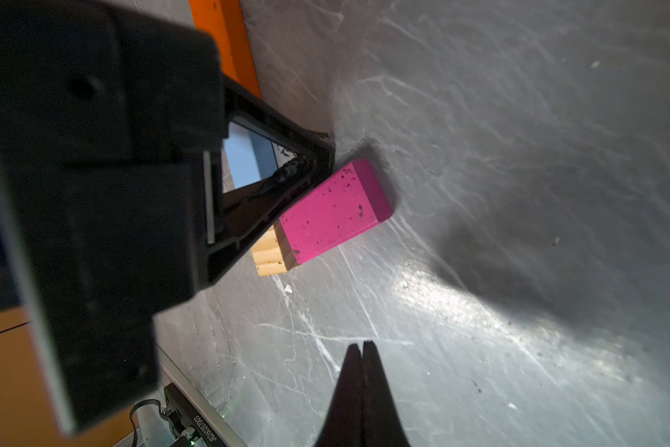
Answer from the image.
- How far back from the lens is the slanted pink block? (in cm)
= 11.9
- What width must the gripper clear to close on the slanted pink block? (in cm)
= 2.8
